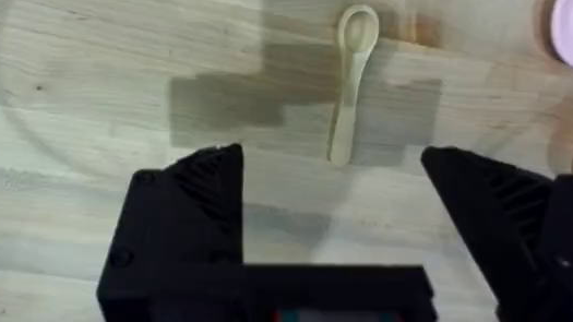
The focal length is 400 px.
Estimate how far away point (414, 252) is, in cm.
32.2
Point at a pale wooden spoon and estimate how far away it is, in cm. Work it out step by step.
Position in the image: (358, 27)
Endpoints: (336, 165), (363, 4)
Apparent size = sqrt((363 - 336)^2 + (165 - 4)^2) = 163 px
True size: about 11.1 cm
Distance = focal length * true size / apparent size = 400 * 11.1 / 163 = 27.2 cm
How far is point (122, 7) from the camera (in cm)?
24.1
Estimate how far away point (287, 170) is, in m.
0.288
